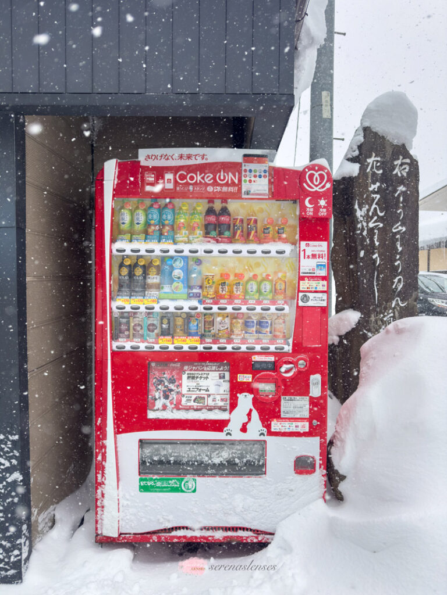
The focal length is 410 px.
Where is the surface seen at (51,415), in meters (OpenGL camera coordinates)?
(-1.09, -0.75, -2.61)

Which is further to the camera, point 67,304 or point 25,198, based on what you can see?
point 67,304

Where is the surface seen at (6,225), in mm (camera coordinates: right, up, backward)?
(-1108, 369, -2100)

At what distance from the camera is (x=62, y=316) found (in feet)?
9.23

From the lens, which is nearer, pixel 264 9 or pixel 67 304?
pixel 264 9

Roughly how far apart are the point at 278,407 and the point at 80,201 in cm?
210

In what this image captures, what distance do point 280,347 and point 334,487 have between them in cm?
105

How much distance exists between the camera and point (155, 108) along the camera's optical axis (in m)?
2.14

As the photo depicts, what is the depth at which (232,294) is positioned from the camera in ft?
8.41

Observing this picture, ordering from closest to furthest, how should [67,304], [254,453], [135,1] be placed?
[135,1] → [254,453] → [67,304]

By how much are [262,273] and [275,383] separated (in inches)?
27.8

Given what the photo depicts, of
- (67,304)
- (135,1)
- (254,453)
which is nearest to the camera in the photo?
(135,1)

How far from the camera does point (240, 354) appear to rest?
2408mm

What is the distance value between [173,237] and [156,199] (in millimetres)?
307

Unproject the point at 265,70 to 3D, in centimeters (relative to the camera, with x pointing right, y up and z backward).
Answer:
(21, 115, -207)

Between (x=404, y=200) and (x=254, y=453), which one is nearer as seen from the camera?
(x=254, y=453)

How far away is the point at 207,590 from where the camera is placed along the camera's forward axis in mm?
2104

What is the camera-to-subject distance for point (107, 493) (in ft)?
7.80

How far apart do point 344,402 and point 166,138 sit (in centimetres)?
254

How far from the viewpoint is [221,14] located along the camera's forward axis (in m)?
2.05

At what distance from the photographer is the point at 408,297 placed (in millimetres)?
3303

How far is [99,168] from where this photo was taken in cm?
343

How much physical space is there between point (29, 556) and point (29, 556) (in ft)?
0.04
